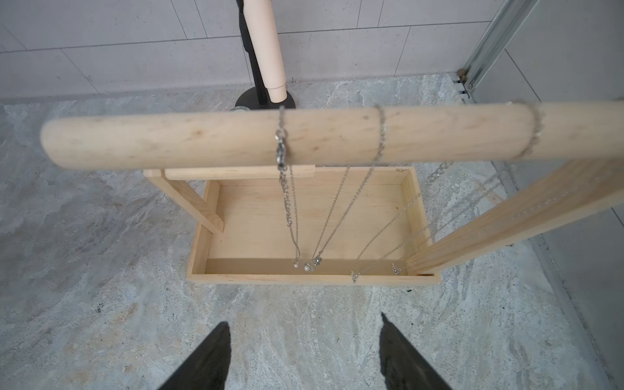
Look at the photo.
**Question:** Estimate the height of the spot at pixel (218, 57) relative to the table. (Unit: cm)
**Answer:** It's 4.2 cm up.

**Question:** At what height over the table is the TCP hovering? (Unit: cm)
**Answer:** The tips are 20.1 cm up.

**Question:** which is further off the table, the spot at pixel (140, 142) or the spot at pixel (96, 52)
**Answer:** It's the spot at pixel (140, 142).

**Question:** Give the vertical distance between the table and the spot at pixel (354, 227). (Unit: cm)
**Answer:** It's 0.0 cm up.

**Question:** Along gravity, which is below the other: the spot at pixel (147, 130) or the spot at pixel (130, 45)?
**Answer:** The spot at pixel (130, 45) is lower.

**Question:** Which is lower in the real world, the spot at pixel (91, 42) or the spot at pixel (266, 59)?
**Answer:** The spot at pixel (91, 42) is lower.

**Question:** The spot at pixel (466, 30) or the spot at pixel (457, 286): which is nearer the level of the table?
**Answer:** The spot at pixel (457, 286) is lower.

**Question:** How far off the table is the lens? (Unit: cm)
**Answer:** It's 30.8 cm up.

